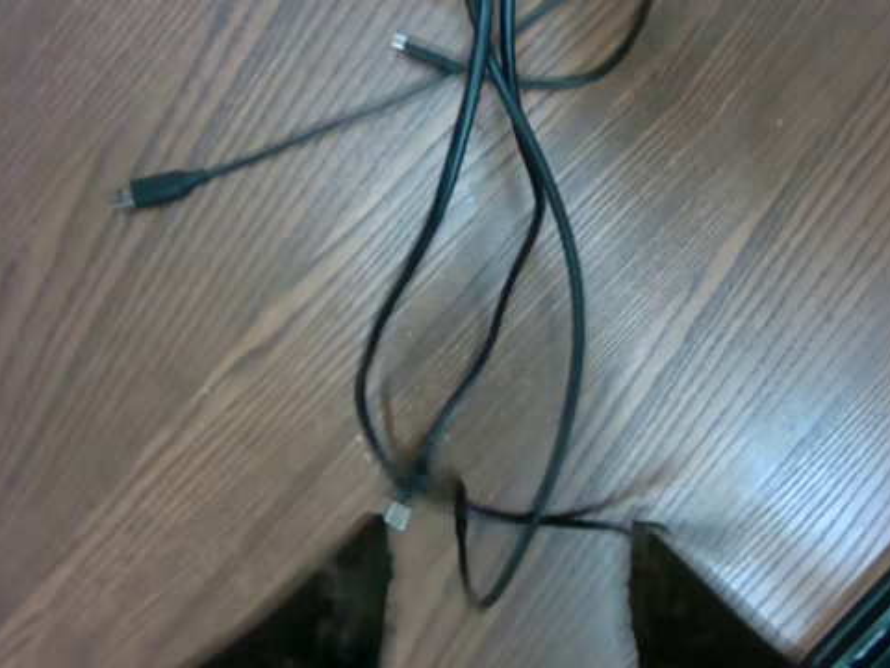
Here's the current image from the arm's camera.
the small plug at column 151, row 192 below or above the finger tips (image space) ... Above
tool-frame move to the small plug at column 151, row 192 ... Left: 7.7 in, up: 0.0 in, forward: 9.7 in
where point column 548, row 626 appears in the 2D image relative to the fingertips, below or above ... Below
